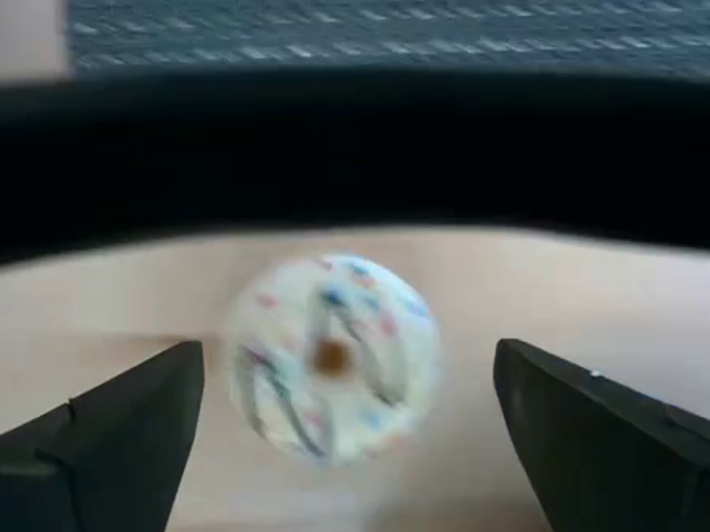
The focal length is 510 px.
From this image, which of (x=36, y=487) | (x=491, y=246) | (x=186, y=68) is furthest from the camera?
(x=491, y=246)

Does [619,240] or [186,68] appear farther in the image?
[619,240]

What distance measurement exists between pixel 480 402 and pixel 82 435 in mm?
113

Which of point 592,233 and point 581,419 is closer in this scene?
point 581,419

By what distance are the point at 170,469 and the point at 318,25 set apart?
0.324 ft

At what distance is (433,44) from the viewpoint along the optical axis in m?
0.121

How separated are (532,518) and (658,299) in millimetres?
76

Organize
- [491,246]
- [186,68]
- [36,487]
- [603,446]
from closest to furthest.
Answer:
[36,487] → [603,446] → [186,68] → [491,246]

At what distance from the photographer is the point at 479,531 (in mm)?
160

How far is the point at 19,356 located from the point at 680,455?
14.6 centimetres

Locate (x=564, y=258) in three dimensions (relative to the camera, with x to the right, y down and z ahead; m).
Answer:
(0.054, -0.002, 0.139)

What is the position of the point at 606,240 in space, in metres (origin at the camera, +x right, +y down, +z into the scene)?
(0.065, -0.007, 0.139)

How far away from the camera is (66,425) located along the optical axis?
0.064 m

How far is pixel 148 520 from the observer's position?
76mm

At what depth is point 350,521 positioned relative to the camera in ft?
0.508

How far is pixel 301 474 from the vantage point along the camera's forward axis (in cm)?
14.9

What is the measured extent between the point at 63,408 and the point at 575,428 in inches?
3.06

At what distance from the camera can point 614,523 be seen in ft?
0.244

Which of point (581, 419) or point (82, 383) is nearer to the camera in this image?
point (581, 419)

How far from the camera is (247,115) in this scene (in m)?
0.118

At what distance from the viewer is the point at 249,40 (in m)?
0.116

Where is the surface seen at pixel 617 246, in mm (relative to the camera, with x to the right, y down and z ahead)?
(68, -5, 140)
